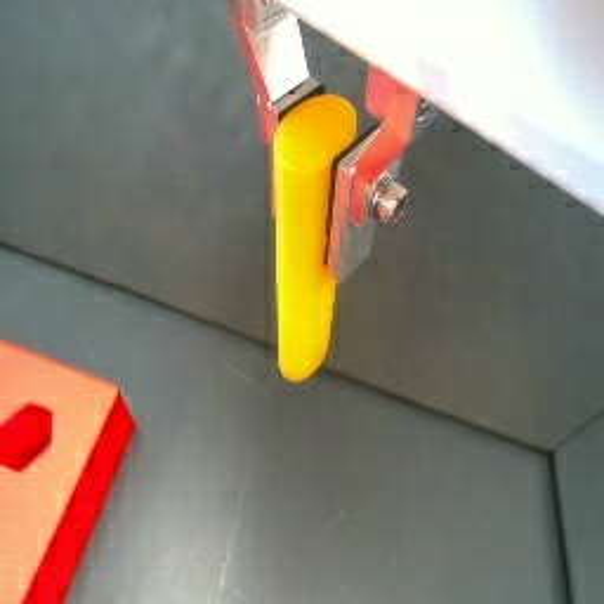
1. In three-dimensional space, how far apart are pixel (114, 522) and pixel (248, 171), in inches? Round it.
Somewhere around 9 in.
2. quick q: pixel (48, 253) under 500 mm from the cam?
Yes.
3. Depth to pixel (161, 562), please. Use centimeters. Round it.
Maybe 26 cm.
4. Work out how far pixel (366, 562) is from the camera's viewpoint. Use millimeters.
272 mm from the camera.
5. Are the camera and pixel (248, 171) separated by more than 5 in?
Yes.
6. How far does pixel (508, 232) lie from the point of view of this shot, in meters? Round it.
Roughly 0.30 m.
